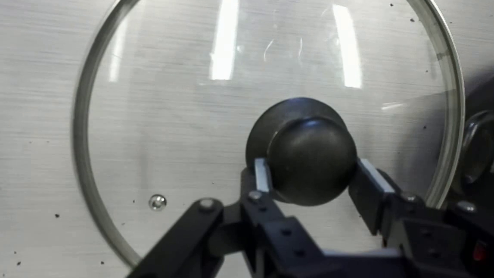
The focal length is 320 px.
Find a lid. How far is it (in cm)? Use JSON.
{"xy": [204, 54], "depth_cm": 33.1}
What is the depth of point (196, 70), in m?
0.333
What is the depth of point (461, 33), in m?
0.380
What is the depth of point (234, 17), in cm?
32.9
